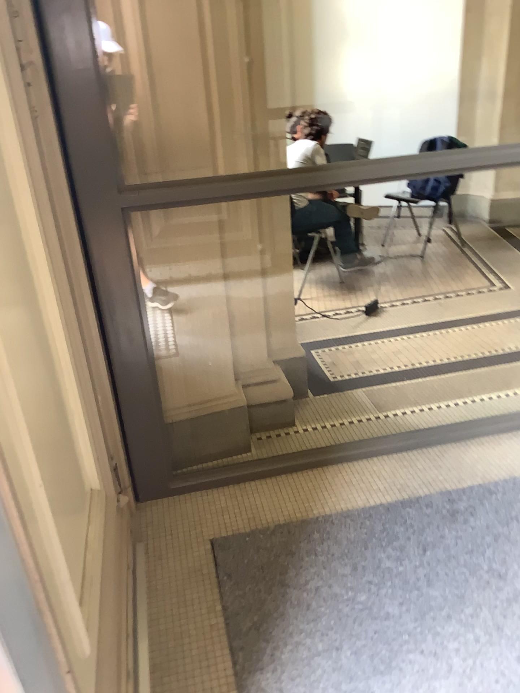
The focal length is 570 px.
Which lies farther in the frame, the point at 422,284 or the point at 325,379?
the point at 422,284

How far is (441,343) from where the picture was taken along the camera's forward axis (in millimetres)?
3307

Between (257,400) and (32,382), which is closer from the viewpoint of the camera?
(32,382)

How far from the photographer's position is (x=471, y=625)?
1.64 m

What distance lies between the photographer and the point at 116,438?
200 cm

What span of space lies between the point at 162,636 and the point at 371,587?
2.11 feet

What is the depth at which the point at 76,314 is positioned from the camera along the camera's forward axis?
159 centimetres

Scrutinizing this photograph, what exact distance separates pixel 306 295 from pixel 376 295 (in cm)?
49

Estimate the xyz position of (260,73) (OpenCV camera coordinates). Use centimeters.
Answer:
(0, -106, 224)

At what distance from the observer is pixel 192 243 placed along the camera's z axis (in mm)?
2117

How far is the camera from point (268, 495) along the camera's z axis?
221 centimetres

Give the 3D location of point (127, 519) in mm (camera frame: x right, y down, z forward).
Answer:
(-465, 610, 1998)

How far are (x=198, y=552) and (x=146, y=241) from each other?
1094 millimetres

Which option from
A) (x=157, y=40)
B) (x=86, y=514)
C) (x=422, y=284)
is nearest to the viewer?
(x=86, y=514)

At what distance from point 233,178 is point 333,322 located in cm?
191

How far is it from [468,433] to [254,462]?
926 millimetres

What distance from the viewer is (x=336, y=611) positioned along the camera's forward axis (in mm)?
1708

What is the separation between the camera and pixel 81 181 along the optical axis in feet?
5.59

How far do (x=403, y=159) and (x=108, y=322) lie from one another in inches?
44.5

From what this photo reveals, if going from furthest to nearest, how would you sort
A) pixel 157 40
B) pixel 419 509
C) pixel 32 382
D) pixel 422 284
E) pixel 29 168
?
pixel 422 284, pixel 419 509, pixel 157 40, pixel 29 168, pixel 32 382

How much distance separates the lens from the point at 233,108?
215 cm

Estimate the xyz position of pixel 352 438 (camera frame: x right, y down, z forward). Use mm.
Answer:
(390, 403, 2459)

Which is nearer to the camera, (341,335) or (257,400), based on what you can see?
(257,400)
